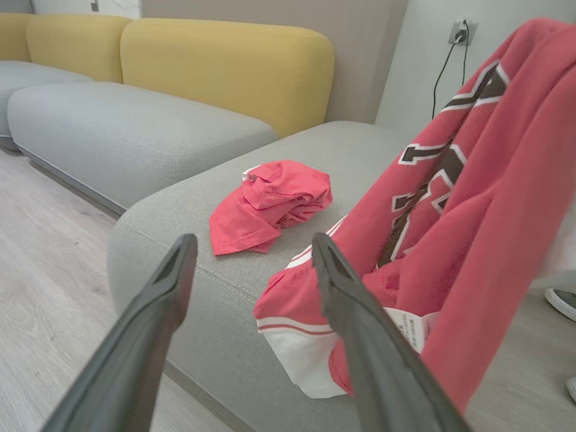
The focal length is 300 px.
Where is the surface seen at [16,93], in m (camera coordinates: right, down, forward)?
(-1.202, -0.542, 1.143)

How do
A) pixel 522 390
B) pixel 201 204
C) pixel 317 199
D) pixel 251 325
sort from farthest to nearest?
pixel 522 390, pixel 201 204, pixel 317 199, pixel 251 325

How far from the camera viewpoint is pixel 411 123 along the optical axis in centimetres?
141.5

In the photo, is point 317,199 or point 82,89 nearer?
point 317,199

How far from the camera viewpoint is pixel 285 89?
1109mm

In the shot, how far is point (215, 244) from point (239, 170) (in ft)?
0.899

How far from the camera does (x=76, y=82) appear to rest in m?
1.272

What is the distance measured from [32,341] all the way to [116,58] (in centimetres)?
155.2

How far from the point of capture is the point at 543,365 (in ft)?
2.524

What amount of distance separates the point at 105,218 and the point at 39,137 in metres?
0.468

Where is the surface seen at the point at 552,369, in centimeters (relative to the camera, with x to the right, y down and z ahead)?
(65.7, 38.4, 75.8)

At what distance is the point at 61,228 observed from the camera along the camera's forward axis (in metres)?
0.930

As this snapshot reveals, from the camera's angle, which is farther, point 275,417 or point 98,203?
point 98,203

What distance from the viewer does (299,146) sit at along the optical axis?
0.866m

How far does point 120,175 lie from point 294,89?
0.694 metres

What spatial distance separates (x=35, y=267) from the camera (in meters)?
0.777

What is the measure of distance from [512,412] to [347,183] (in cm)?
60.2

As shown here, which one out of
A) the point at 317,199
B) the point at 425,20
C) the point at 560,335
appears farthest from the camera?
the point at 425,20

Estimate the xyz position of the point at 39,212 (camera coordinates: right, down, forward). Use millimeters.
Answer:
(-911, -11, 985)

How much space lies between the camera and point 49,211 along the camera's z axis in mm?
999

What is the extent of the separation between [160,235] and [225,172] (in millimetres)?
234

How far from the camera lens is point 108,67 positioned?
153.9cm
